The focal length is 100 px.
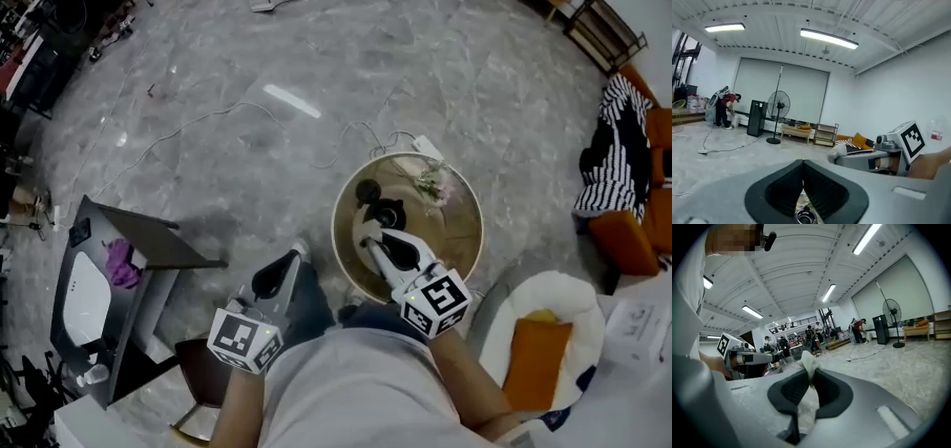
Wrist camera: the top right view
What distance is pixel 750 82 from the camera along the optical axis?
3.38 m

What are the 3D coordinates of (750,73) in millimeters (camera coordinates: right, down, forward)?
(-2306, -1484, 3360)

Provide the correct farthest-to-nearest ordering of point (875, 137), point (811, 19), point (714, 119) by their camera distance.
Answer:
point (714, 119)
point (875, 137)
point (811, 19)

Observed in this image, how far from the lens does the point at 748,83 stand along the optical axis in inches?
132.70

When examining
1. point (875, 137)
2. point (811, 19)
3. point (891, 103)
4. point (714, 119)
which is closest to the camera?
point (811, 19)

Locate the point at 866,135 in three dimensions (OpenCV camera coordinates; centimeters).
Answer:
(151.5, 65.2, 263.9)

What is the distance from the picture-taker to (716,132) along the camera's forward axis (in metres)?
2.10

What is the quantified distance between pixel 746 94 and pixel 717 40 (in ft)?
7.00

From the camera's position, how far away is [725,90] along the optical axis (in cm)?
237.8

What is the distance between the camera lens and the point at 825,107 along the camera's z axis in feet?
12.08

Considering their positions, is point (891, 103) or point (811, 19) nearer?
point (811, 19)

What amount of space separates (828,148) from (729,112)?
140.50 inches

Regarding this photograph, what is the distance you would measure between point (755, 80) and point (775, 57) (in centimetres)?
113.4

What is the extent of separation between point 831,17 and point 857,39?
912 millimetres

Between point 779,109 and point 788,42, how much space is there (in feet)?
6.71

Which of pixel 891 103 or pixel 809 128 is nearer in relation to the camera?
pixel 891 103

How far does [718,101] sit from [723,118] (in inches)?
22.18

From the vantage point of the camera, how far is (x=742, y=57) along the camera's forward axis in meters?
3.16

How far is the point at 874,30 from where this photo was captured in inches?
62.27

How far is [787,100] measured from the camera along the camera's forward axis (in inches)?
108.05

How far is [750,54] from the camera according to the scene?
3.14 metres

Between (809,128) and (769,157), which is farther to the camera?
(809,128)

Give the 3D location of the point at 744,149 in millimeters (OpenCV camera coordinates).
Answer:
(-1421, 819, 1831)
